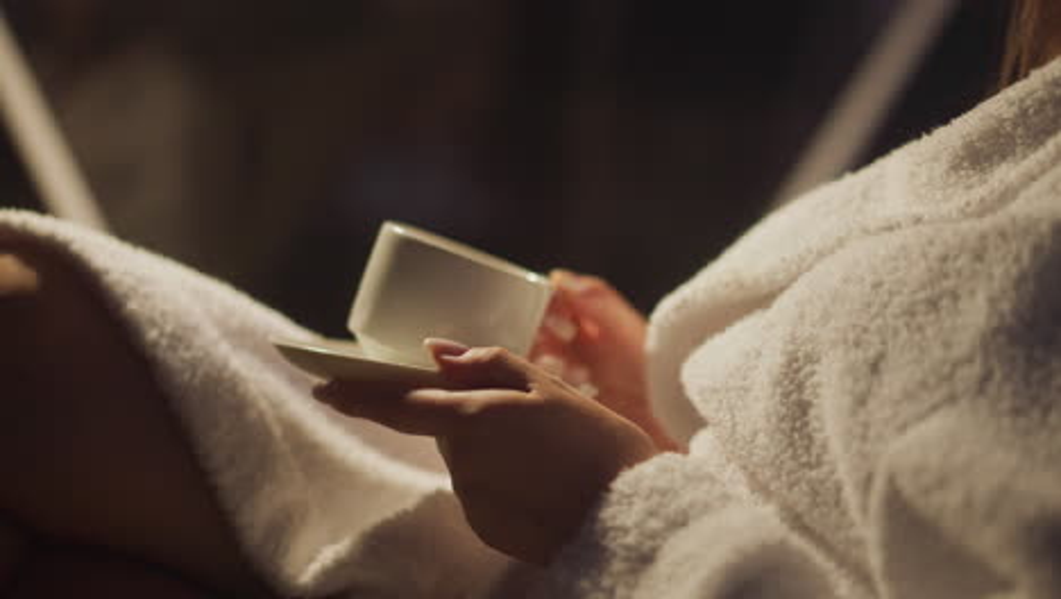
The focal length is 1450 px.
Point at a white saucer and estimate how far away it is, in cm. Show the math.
Location: (350, 361)
Edges: (273, 346), (438, 380)
Span in pixels = √((438 - 273)² + (380 - 346)²) = 168 px
True span ≈ 7.1 cm
Depth = focal length · true span / span in pixels = 1450 · 7.1 / 168 = 61.3 cm
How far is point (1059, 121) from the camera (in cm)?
67.0
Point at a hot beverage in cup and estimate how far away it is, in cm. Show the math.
Location: (443, 298)
Edges: (357, 293), (547, 302)
Span in pixels = √((547 - 357)² + (302 - 293)²) = 190 px
True span ≈ 9.2 cm
Depth = focal length · true span / span in pixels = 1450 · 9.2 / 190 = 70.2 cm
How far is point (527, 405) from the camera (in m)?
0.614
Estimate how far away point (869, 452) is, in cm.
60.9
